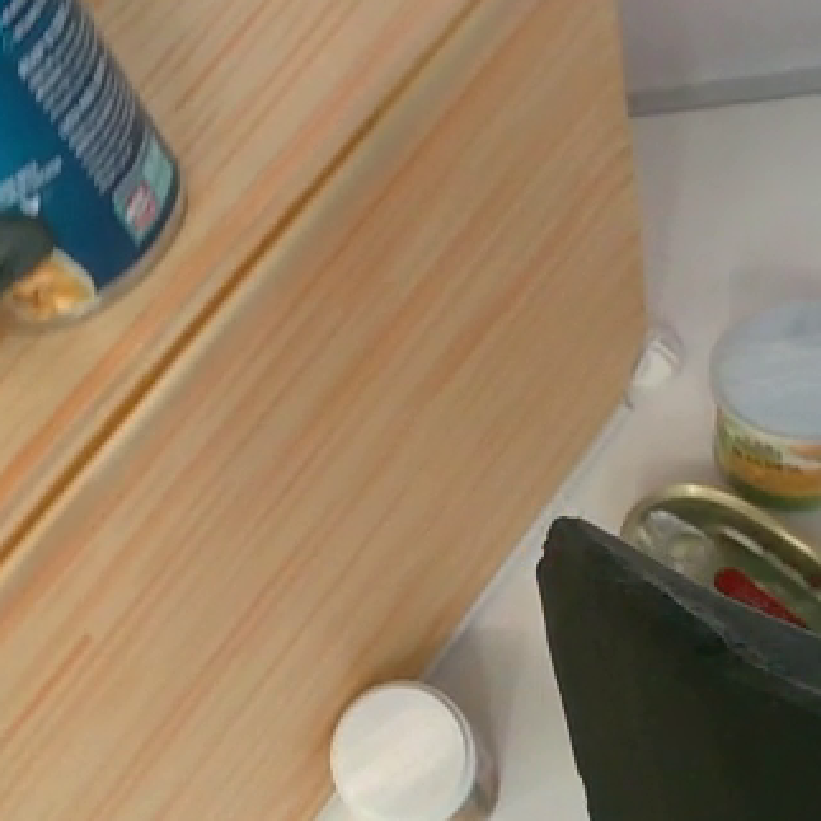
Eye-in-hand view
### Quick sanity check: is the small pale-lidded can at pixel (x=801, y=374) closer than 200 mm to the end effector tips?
no

